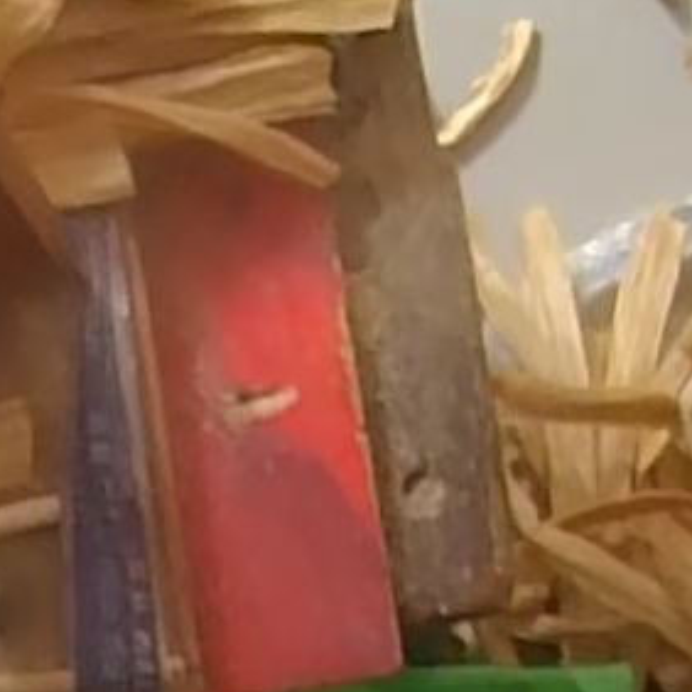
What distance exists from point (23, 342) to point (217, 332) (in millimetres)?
43

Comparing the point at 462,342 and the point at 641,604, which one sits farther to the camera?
the point at 641,604

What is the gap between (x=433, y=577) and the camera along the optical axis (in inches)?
13.15

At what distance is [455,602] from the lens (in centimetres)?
33.2

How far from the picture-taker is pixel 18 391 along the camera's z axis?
314mm

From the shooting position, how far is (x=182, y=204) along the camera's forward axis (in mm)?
341

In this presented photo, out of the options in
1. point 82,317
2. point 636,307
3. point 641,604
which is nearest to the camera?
point 82,317

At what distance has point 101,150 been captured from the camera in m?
0.33

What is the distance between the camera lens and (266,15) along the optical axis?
1.131 ft

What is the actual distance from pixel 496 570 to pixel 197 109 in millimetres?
120

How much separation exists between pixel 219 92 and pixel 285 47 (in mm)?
20

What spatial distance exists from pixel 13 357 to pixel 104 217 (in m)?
0.04

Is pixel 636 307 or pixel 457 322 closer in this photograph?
pixel 457 322

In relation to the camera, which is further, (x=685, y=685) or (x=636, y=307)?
(x=636, y=307)

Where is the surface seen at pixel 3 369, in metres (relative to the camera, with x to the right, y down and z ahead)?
(-0.071, 0.005, 0.315)

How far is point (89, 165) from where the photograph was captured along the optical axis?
32.5 centimetres

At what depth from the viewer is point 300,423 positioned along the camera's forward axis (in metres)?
0.33

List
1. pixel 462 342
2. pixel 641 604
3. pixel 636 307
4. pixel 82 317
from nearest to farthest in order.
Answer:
pixel 82 317, pixel 462 342, pixel 641 604, pixel 636 307

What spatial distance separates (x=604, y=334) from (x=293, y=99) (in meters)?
0.36

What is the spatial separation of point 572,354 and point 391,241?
29.9 centimetres

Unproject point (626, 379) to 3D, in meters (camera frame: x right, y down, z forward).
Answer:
(0.119, 0.014, 0.648)

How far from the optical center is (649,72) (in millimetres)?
850

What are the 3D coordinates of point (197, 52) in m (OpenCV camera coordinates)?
(-0.033, -0.066, 0.342)
